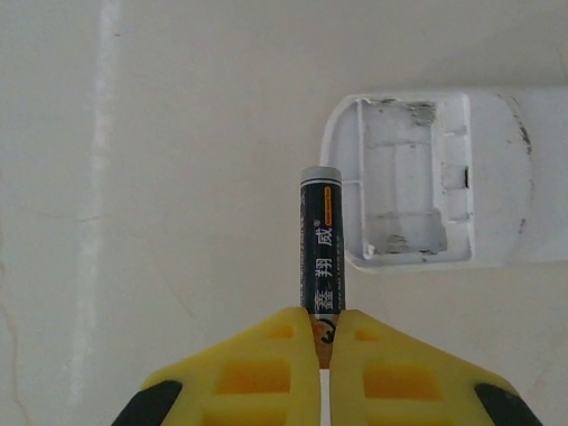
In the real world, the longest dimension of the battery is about 42 millimetres.
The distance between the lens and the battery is 97 millimetres.
